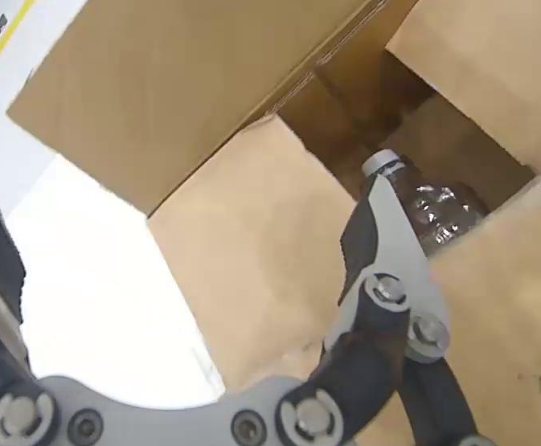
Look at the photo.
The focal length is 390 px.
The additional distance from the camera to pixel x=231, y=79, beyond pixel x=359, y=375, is 16.0cm.
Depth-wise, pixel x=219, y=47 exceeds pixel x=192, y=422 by 16.1cm.
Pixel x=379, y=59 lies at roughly 26.9cm from the camera.
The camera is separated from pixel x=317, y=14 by 22.9cm.
